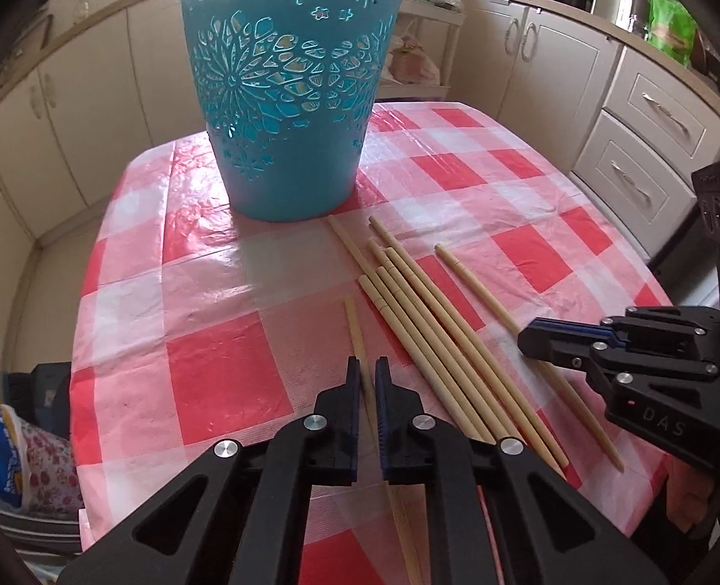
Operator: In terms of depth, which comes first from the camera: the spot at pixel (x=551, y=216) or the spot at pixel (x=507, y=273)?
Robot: The spot at pixel (x=507, y=273)
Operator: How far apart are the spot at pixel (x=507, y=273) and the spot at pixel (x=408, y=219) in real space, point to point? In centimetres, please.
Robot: 7.8 centimetres
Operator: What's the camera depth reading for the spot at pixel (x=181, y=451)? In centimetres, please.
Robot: 9.5 centimetres
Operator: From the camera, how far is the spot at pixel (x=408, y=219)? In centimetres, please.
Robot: 19.5 centimetres
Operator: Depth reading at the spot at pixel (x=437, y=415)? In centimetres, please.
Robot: 11.9 centimetres
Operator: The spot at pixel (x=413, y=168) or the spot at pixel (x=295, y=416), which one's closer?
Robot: The spot at pixel (x=295, y=416)
